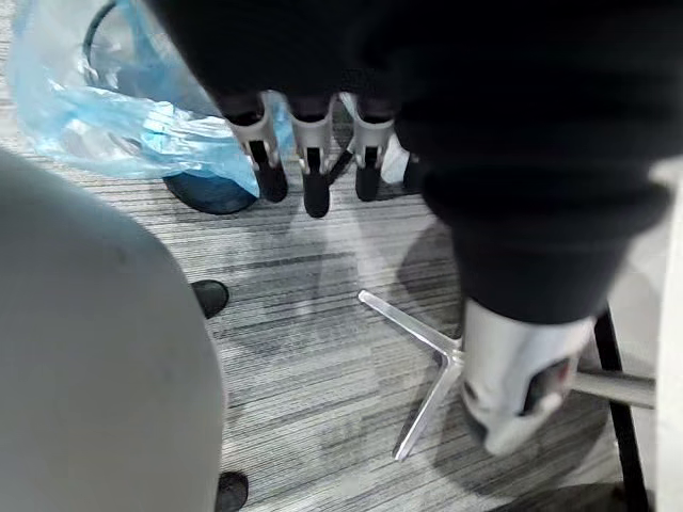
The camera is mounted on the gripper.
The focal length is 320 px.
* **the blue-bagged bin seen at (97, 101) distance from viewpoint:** 24 centimeters
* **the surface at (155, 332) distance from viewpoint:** 15 centimeters
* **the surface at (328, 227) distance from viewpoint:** 64 centimeters
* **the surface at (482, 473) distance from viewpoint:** 69 centimeters
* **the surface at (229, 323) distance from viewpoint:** 55 centimeters
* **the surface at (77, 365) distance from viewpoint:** 11 centimeters
